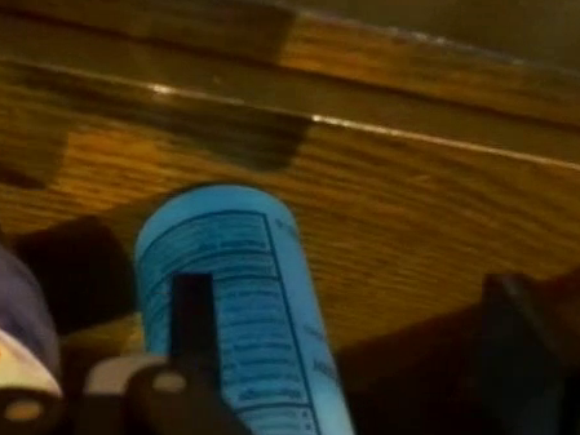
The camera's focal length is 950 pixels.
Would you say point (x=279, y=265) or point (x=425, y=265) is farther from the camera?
point (x=425, y=265)
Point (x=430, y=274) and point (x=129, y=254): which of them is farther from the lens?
point (x=430, y=274)
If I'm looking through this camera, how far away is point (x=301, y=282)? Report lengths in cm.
20.9 centimetres
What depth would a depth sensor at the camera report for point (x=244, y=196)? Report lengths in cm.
22.1 centimetres
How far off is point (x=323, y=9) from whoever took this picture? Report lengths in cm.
21.1 centimetres
